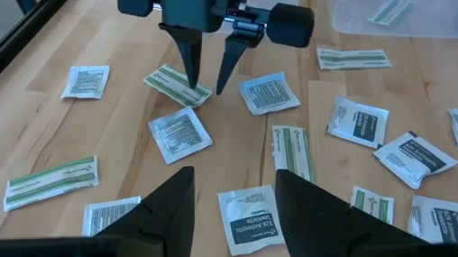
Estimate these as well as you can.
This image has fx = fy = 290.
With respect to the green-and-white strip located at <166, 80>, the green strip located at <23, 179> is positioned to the left in the frame.
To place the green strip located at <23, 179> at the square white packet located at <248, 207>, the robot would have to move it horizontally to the right in the image.
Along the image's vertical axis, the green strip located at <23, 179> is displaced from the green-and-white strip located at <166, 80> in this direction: down.
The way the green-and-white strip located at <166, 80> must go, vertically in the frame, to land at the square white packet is down.
